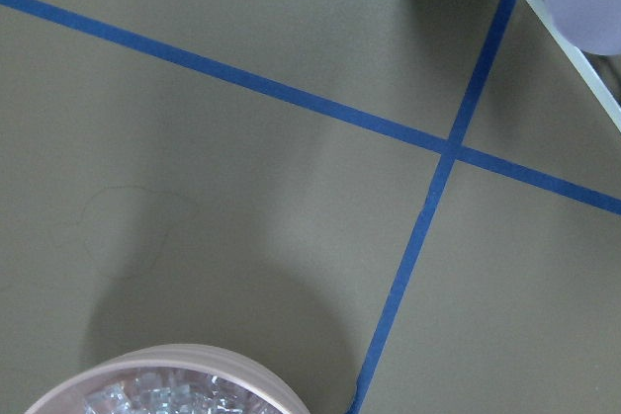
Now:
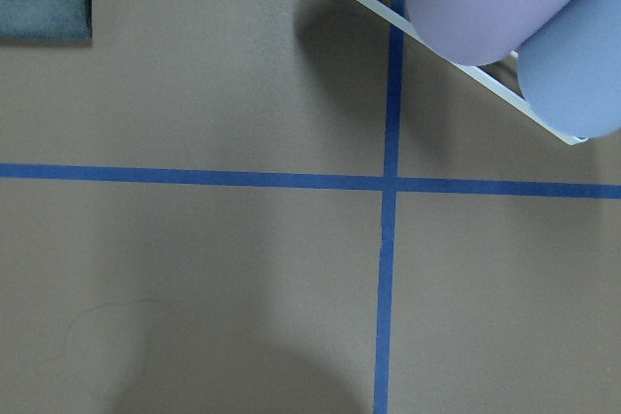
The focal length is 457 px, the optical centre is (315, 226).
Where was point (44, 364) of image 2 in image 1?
[58, 227]
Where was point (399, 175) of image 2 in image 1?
[463, 143]
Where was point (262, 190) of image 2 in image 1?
[321, 117]
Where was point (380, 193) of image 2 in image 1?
[438, 155]
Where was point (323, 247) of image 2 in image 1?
[364, 193]
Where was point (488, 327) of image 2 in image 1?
[499, 317]
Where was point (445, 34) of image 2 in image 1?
[576, 7]
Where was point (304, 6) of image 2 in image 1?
out of view
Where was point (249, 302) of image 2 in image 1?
[275, 226]
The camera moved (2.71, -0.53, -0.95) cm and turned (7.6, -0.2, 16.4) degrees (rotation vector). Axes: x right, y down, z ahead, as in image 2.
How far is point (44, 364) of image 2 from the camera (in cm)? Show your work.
In image 1: (58, 227)
Lens distortion: small
With the camera's turn undone = (58, 227) rotated by (-7.6, 0.2, -16.4) degrees = (75, 361)
Disparity in x = 75 − 44 = 31 px
Pixels from centre = 75 − 315 = -240 px
Depth = (focal length × move right − pixels from centre × move ahead) / disparity = (457 × 2.71 − (-240) × (-0.95)) / 31 = (1238.47 − 228) / 31 = 1010.47 / 31 = 32.6 cm
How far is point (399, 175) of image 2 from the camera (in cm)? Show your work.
In image 1: (463, 143)
Lens distortion: small
With the camera's turn undone = (463, 143) rotated by (-7.6, 0.2, -16.4) degrees = (441, 166)
Disparity in x = 441 − 399 = 42 px
Pixels from centre = 441 − 315 = 126 px
Depth = (focal length × move right − pixels from centre × move ahead) / disparity = (457 × 2.71 − 126 × (-0.95)) / 42 = (1238.47 − (-119.7)) / 42 = 1358.17 / 42 = 32.3 cm
